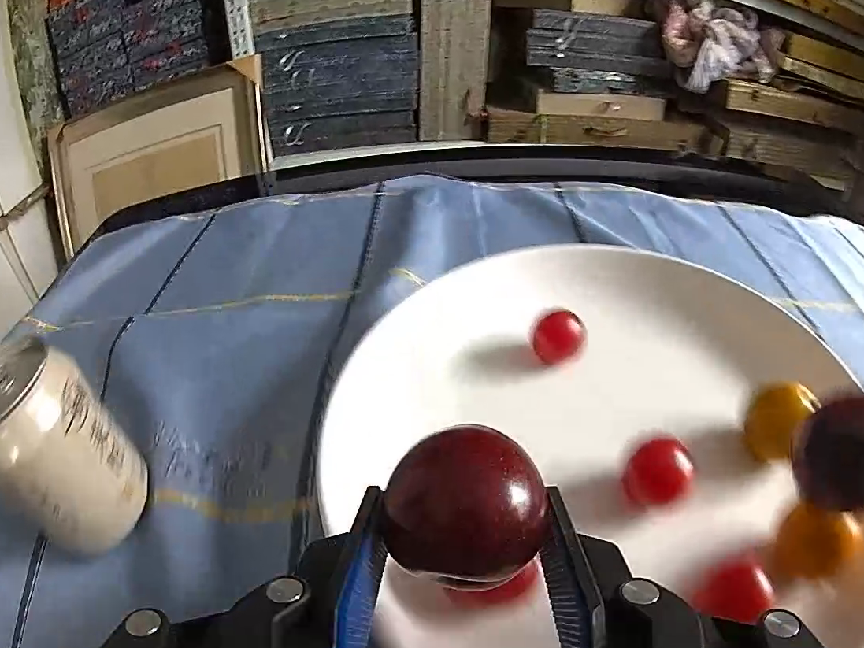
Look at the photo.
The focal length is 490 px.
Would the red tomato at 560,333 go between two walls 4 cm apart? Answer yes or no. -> Yes.
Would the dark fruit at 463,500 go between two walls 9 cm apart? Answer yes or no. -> Yes.
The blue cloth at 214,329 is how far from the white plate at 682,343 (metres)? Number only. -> 0.282
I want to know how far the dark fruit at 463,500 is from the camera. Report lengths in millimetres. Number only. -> 99
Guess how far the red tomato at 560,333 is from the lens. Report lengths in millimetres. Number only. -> 228
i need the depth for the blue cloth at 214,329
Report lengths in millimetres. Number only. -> 279
